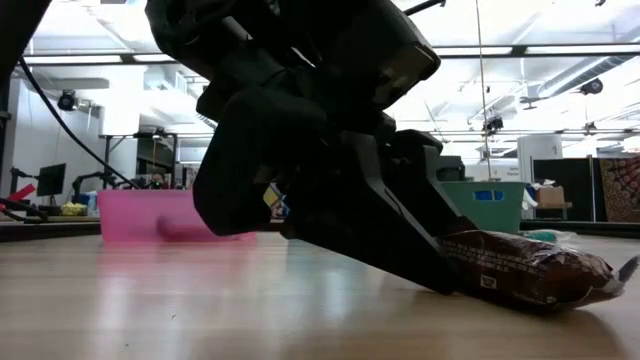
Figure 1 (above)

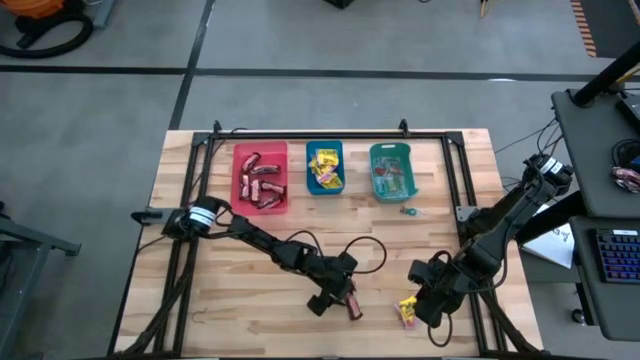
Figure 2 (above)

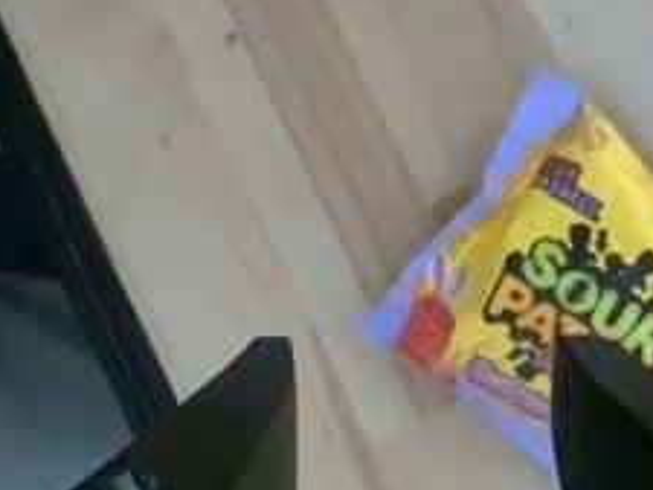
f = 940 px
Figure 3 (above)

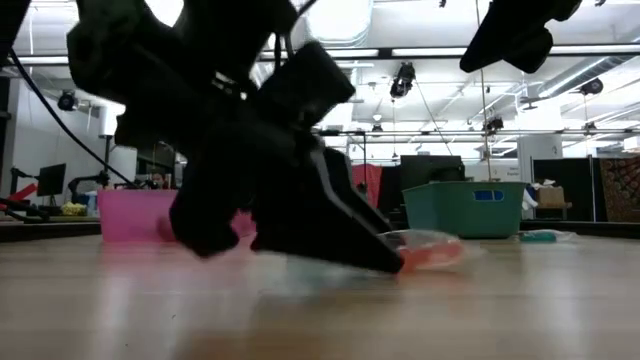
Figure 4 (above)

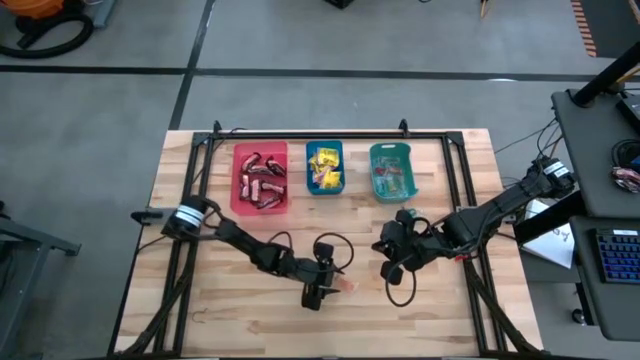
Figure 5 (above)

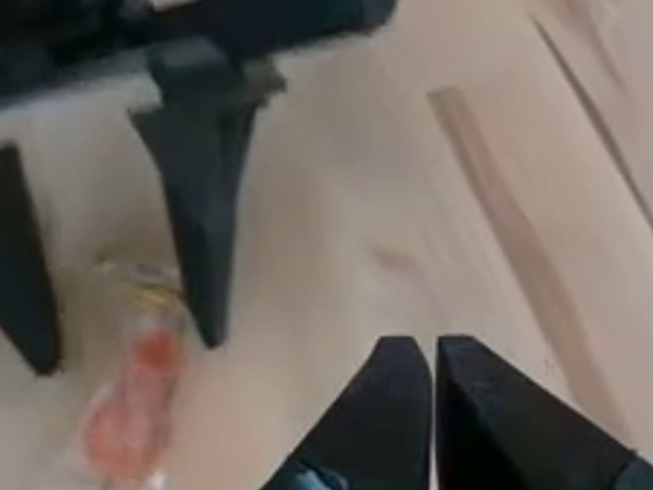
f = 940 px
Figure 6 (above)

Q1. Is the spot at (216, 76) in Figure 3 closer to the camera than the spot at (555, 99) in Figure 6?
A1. yes

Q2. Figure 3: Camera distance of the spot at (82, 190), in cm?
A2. approx. 27.6cm

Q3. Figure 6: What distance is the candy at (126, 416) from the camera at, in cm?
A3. approx. 28.2cm

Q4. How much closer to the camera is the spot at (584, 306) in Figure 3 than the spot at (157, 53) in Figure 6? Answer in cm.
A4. 3.9cm

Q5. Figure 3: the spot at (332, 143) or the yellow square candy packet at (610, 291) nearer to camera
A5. the yellow square candy packet at (610, 291)

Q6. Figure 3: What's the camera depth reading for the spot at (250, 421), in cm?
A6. approx. 8.1cm

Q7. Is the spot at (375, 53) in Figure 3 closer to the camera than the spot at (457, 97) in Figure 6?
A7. yes

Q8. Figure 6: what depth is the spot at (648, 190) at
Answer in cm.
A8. approx. 28.5cm

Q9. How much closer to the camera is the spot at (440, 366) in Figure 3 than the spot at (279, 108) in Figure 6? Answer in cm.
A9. 10.0cm

